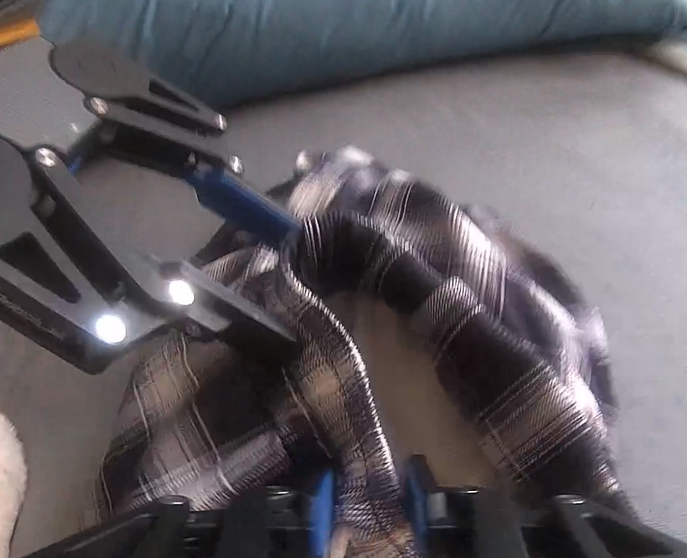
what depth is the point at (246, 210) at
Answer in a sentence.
Looking through the camera, the point at (246, 210) is about 7.4 inches away.

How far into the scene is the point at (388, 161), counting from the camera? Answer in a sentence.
From where the picture was taken, the point at (388, 161) is about 12.6 inches away.

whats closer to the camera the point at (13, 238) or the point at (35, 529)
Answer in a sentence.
Comparing how far the point at (13, 238) and the point at (35, 529) are from the camera, the nearer is the point at (13, 238).

